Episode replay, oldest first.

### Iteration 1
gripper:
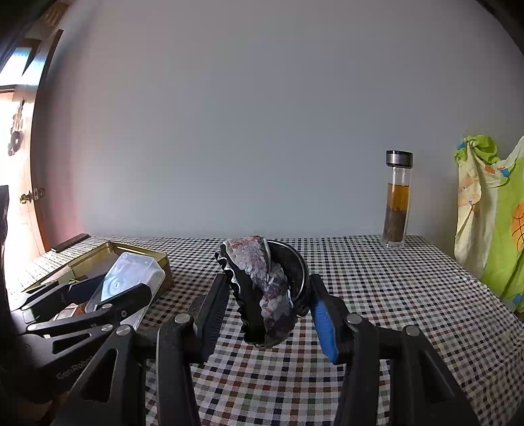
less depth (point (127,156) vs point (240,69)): point (240,69)
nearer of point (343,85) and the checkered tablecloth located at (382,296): the checkered tablecloth located at (382,296)

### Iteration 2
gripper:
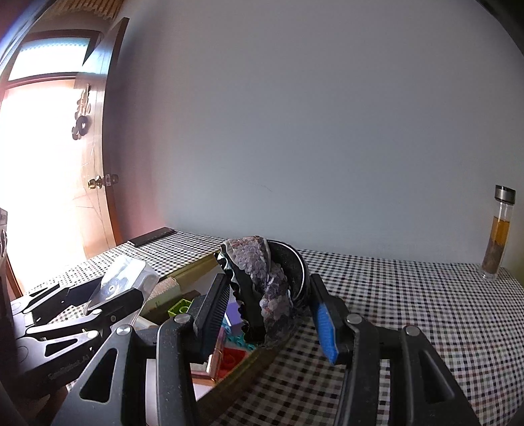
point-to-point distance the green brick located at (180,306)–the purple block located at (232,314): 8.0 centimetres
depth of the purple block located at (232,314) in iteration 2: 20.1 centimetres
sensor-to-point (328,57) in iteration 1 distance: 37.1 centimetres
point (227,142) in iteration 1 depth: 45.5 centimetres
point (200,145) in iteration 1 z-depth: 46.4 centimetres
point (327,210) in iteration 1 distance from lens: 46.4 centimetres
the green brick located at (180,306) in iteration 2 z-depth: 23.1 centimetres
